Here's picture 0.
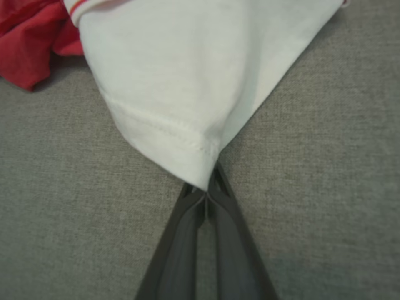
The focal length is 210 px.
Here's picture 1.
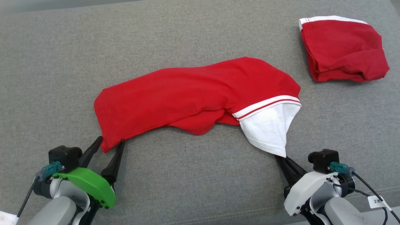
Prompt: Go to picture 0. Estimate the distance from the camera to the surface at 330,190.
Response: roughly 3.1 inches

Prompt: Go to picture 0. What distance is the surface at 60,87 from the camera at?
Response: roughly 5.6 inches

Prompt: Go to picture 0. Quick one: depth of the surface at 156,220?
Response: roughly 3.7 inches

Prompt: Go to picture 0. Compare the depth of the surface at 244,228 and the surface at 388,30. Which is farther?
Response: the surface at 388,30

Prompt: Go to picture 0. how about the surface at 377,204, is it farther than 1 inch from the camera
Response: yes

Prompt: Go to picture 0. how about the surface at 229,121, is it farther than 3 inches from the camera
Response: yes

